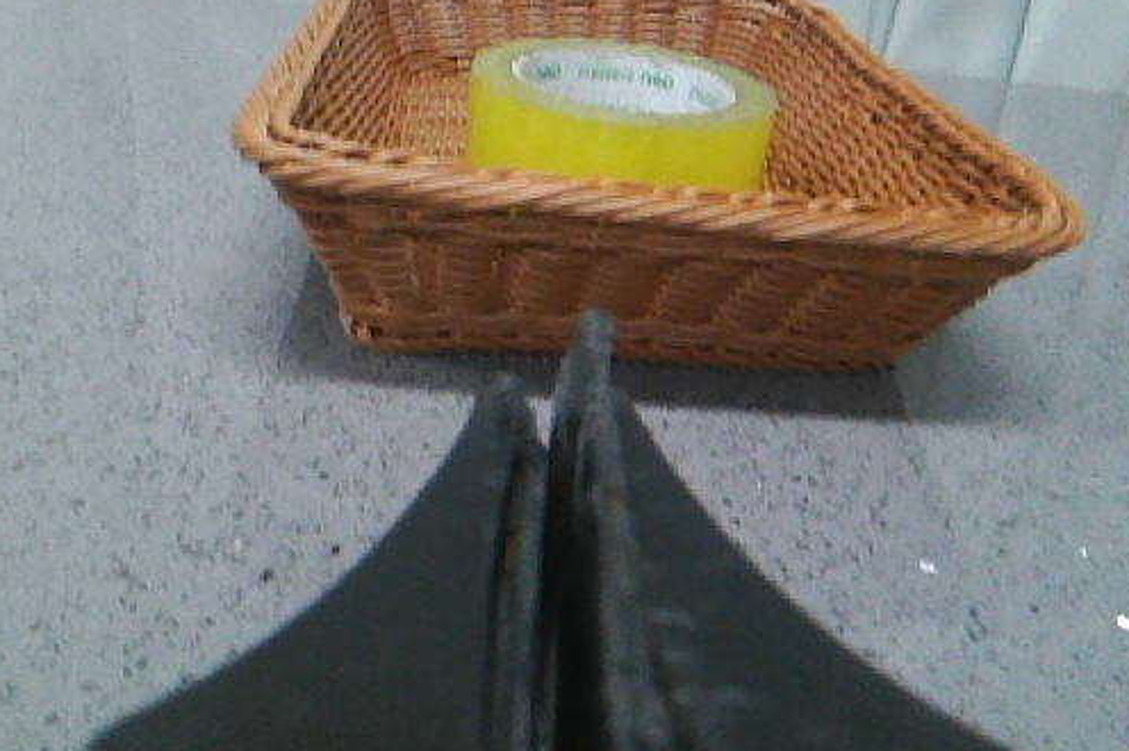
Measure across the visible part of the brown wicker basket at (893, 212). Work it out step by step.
Real span ≈ 23.7 cm
Edges: (239, 146), (1048, 181)
Apparent span = √((1048 - 239)² + (181 - 146)²) = 810 px
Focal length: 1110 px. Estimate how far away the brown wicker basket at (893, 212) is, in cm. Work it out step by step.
Distance = focal length · real span / apparent span = 1110 · 23.7 / 810 = 32.5 cm
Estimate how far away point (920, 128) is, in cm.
41.5
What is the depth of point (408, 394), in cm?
31.3
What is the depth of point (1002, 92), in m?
0.770
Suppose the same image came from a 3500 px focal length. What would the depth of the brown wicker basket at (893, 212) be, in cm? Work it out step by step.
Distance = focal length · real span / apparent span = 3500 · 23.7 / 810 = 102.4 cm
